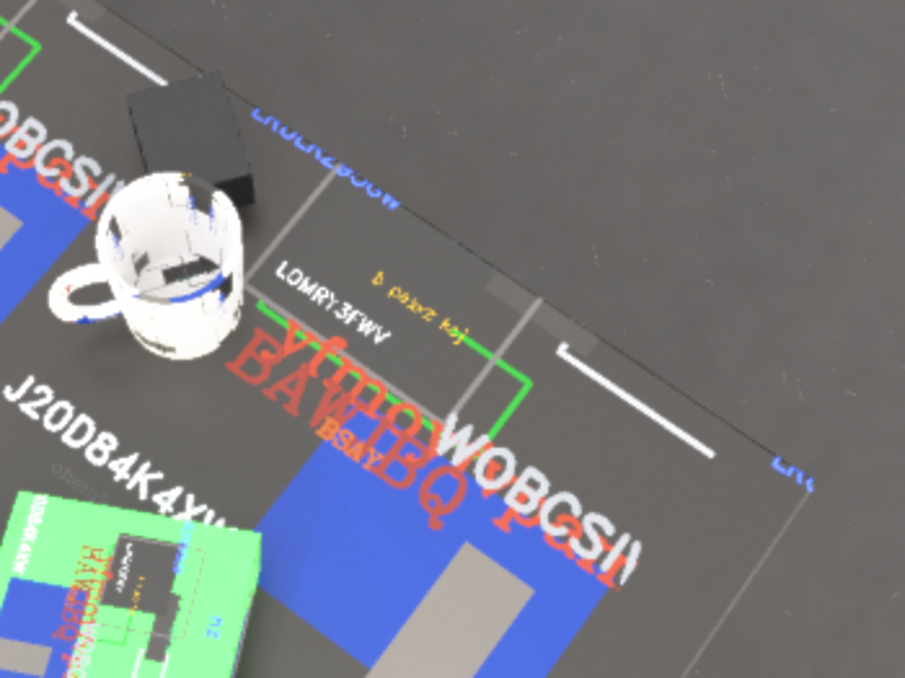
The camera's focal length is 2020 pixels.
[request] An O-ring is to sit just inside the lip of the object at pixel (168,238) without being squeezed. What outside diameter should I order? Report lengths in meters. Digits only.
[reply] 0.070
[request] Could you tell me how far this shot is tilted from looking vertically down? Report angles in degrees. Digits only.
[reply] 21
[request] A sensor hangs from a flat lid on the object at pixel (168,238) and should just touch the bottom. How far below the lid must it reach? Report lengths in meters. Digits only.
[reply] 0.094
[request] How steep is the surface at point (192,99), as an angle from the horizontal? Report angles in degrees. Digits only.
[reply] 0
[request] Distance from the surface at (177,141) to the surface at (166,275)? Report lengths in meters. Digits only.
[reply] 0.080
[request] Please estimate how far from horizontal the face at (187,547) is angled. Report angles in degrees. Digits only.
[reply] 16
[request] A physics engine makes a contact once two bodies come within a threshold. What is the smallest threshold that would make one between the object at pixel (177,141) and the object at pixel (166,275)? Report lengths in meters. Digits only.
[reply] 0.014
